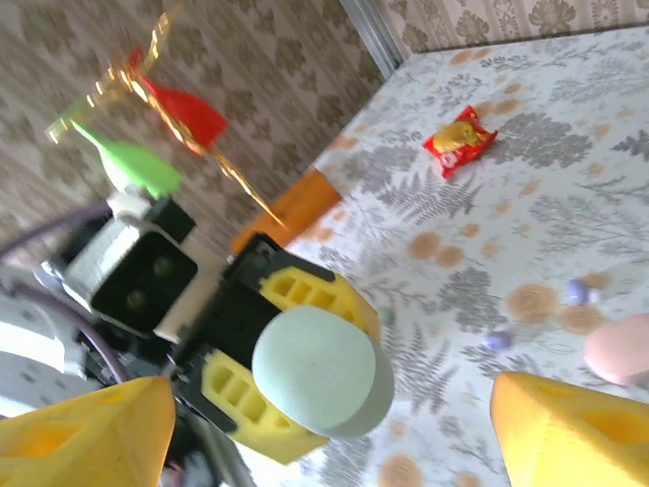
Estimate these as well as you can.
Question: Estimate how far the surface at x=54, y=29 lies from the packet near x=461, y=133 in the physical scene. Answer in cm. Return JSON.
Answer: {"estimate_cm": 60.7}

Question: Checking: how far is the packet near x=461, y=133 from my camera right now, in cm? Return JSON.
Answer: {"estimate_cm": 52.5}

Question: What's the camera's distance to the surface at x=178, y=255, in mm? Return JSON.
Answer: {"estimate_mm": 179}

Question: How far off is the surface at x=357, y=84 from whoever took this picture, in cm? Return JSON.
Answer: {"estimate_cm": 86.8}

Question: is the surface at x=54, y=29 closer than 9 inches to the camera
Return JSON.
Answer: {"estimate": false}

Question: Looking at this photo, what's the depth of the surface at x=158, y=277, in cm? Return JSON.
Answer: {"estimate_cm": 17.4}

